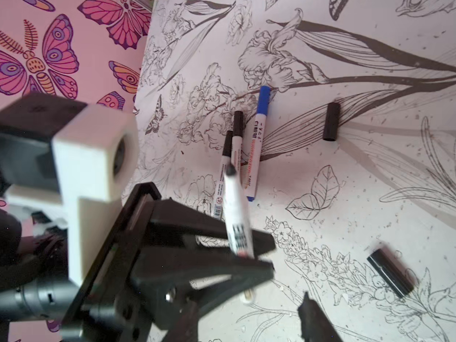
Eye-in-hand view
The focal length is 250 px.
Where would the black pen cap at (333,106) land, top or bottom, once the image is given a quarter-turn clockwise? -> bottom
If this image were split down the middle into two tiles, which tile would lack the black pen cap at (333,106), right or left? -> left
